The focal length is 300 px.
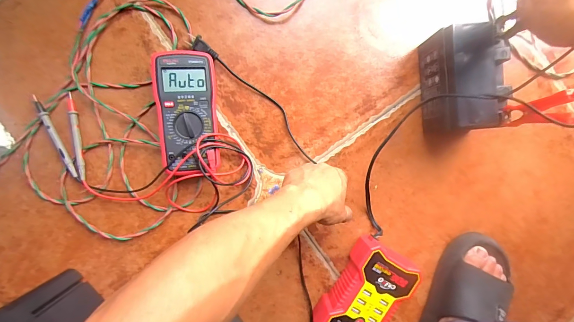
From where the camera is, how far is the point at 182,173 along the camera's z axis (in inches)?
18.13

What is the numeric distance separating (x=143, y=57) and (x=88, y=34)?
0.301ft

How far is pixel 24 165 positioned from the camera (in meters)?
0.491

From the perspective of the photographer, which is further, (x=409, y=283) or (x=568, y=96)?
(x=409, y=283)

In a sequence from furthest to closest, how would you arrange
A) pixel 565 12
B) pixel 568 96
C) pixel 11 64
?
1. pixel 11 64
2. pixel 568 96
3. pixel 565 12

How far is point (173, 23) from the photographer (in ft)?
1.581

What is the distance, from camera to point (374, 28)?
0.502 m

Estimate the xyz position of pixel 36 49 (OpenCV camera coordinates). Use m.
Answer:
(-0.397, -0.176, 0.479)

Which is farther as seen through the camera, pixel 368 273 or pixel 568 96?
pixel 368 273

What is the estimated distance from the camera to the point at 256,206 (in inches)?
11.45

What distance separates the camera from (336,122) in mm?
502

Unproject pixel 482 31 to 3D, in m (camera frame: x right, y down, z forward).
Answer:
(0.266, -0.176, 0.412)

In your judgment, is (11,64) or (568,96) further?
(11,64)

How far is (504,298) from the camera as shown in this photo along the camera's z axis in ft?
1.532

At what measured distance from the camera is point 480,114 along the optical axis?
419mm

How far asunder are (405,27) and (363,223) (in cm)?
33.6

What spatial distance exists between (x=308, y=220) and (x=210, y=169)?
20.0 centimetres

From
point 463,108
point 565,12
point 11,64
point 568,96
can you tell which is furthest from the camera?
point 11,64

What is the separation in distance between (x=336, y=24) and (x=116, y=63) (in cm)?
36.2

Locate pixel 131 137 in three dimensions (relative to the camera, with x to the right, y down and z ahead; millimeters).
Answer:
(-251, -39, 489)

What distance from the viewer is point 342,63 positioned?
19.64 inches

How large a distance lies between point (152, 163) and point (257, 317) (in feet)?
1.022

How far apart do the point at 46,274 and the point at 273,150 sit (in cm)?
42.8
